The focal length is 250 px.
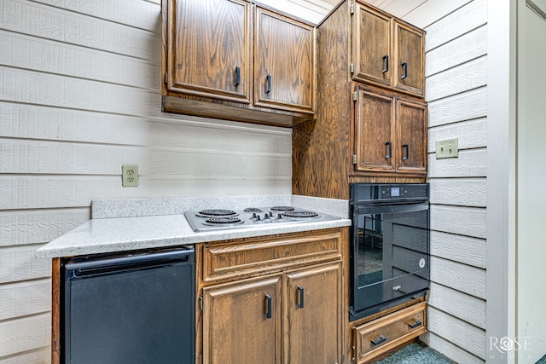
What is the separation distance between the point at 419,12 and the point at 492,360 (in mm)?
2283

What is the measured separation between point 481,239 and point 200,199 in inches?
68.2

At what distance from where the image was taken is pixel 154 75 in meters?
1.54

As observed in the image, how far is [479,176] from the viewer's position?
144cm

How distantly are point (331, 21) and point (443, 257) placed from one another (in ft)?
5.69

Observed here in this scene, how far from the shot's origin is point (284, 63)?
158 centimetres

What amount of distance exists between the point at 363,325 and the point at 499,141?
128 cm

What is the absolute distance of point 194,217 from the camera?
4.59 ft

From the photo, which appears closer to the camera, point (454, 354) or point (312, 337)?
point (312, 337)

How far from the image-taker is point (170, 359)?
0.98 metres

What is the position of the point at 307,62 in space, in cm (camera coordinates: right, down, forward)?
(23, -81, 166)

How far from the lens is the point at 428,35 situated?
176 cm

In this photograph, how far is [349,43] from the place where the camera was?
1.47 meters

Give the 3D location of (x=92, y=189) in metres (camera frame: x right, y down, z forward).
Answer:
(-1.03, 0.04, 1.40)

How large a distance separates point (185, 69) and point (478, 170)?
176 cm

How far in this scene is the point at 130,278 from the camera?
3.00 ft

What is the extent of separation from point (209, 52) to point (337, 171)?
101 centimetres

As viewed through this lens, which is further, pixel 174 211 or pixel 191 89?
pixel 174 211

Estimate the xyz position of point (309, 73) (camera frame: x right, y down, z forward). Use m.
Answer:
(0.25, -0.74, 1.67)

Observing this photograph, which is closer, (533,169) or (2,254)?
(2,254)

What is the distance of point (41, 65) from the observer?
1297mm
